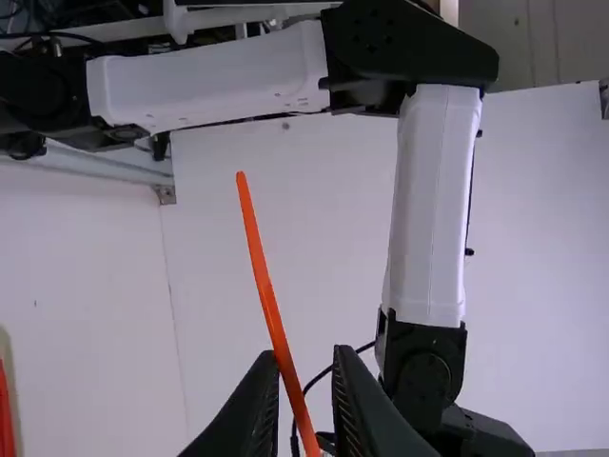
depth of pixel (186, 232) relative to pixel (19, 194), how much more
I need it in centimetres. 37.3
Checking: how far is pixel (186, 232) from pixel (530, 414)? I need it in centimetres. 83.8
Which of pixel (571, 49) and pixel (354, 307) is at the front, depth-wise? pixel (354, 307)
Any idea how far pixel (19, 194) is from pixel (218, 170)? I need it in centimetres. 40.8
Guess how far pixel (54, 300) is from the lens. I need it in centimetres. 48.4
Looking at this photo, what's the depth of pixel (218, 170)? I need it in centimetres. 81.3
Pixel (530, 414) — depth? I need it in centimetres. 78.8
